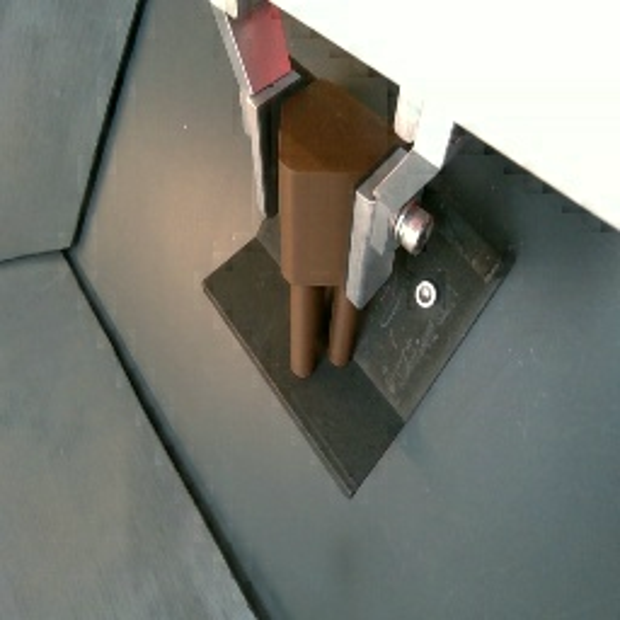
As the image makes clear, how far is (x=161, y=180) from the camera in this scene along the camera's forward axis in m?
0.284

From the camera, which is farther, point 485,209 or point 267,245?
point 267,245

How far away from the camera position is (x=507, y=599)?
176 mm

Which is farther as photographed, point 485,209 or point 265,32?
point 485,209

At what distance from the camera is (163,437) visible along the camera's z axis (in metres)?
0.302

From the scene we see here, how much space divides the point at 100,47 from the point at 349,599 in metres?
0.339

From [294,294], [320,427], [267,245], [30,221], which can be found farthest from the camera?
[30,221]

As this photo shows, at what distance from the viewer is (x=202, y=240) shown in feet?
0.872

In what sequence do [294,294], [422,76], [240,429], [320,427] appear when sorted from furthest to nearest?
1. [240,429]
2. [320,427]
3. [294,294]
4. [422,76]

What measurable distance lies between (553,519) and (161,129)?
299 mm

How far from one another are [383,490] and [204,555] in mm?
136

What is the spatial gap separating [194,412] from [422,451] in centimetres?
16.7

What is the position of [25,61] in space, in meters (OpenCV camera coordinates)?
(-0.211, -0.142, 0.285)

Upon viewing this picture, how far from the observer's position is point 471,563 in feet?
0.604

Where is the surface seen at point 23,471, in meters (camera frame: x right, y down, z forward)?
(-0.211, 0.091, 0.282)

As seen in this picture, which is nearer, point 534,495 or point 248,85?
point 248,85

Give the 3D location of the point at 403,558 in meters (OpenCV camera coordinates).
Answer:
(0.054, 0.101, 0.202)

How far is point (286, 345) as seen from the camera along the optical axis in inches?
8.00

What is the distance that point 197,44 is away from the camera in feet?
0.841

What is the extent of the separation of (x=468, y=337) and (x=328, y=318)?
69mm

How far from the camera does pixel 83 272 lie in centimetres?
34.9

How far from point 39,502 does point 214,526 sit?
0.419ft

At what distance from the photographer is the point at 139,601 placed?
0.250 m
